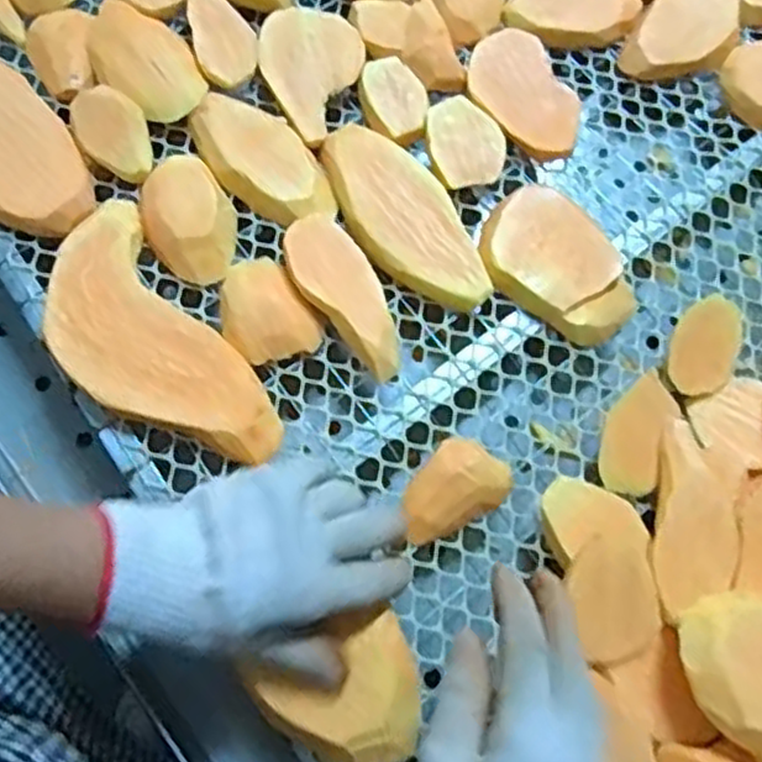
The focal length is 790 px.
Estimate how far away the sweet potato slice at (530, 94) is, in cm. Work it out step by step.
Endpoints: (485, 38), (565, 156)
Physical span ≈ 10.8 cm
Span in the image = √((565 − 485)² + (156 − 38)²) = 143 px
Depth = focal length × physical span / span in the image = 790 × 10.8 / 143 = 59.7 cm
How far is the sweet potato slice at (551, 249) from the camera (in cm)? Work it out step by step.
Endpoints: (503, 198), (614, 290)
Physical span ≈ 9.8 cm
Span in the image = √((614 − 503)² + (290 − 198)²) = 144 px
Depth = focal length × physical span / span in the image = 790 × 9.8 / 144 = 53.8 cm
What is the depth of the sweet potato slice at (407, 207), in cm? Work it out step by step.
Endpoints: (336, 130), (471, 310)
Physical span ≈ 15.7 cm
Span in the image = √((471 − 336)² + (310 − 130)²) = 225 px
Depth = focal length × physical span / span in the image = 790 × 15.7 / 225 = 55.1 cm
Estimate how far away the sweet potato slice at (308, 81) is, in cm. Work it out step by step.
Endpoints: (311, 10), (311, 146)
Physical span ≈ 10.4 cm
Span in the image = 146 − 10 = 136 px
Depth = focal length × physical span / span in the image = 790 × 10.4 / 136 = 60.4 cm
